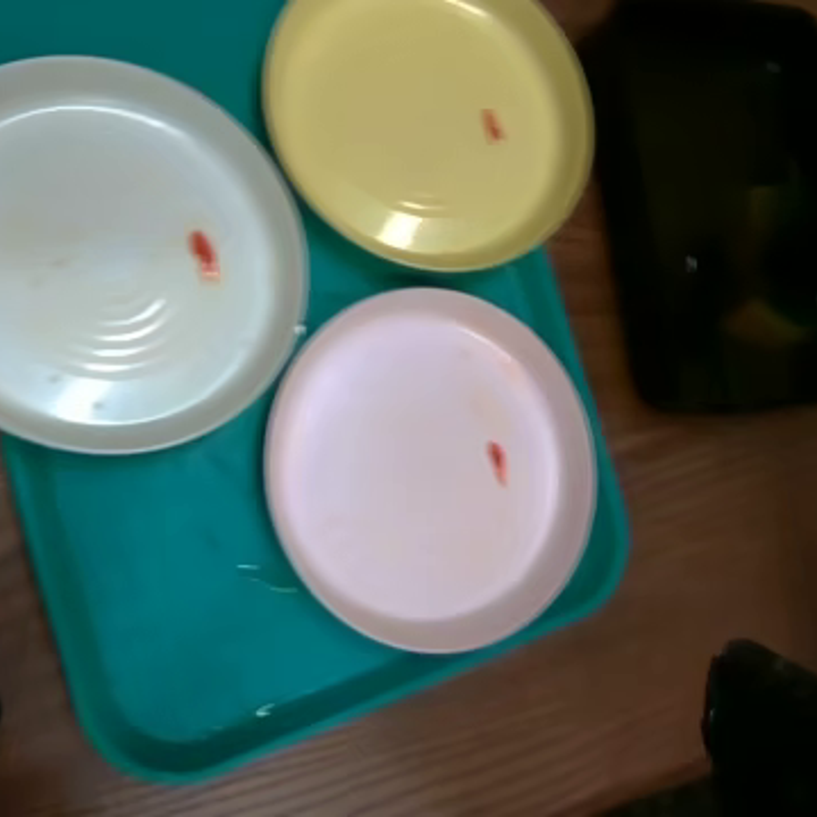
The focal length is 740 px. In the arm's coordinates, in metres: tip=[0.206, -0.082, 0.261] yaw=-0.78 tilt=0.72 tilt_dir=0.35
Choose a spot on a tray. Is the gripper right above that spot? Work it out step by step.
Tray: at (166, 636)
Spot straight below the gripper: (144, 577)
Offset right in the image ≈ 0.011 m
Offset up in the image ≈ -0.027 m
Image right, in the arm's axes = (cos(yaw), sin(yaw)) = (cos(-0.78), sin(-0.78)) = (0.711, -0.703)
Image up, in the arm's axes = (-sin(yaw), cos(yaw)) = (0.703, 0.711)
Move = offset right × image right + offset up × image up = 0.011 × (0.711, -0.703) + (-0.027) × (0.703, 0.711) = (-0.011, -0.027) m
Target = tip + move = (0.206, -0.082) + (-0.011, -0.027) = (0.195, -0.109) m
Distance to move = √((-0.011)² + (-0.027)²) = 0.029 m
Lined up (within 0.02 m)? 0.029 ≥ 0.02, so no
